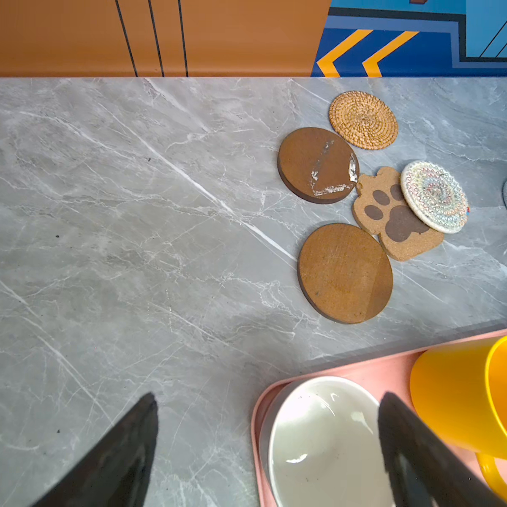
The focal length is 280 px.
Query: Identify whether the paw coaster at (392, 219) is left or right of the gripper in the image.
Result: Confirmed: right.
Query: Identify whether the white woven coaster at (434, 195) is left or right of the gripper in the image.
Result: Confirmed: right.
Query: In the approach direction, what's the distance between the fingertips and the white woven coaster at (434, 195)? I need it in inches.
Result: 12.0 inches more.
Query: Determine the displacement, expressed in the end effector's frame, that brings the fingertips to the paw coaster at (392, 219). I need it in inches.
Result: Move 6.3 inches right, 1.7 inches down and 10.8 inches forward.
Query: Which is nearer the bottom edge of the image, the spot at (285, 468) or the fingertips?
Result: The spot at (285, 468) is nearer the bottom of the image than the fingertips.
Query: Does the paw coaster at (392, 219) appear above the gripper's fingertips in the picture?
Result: Yes.
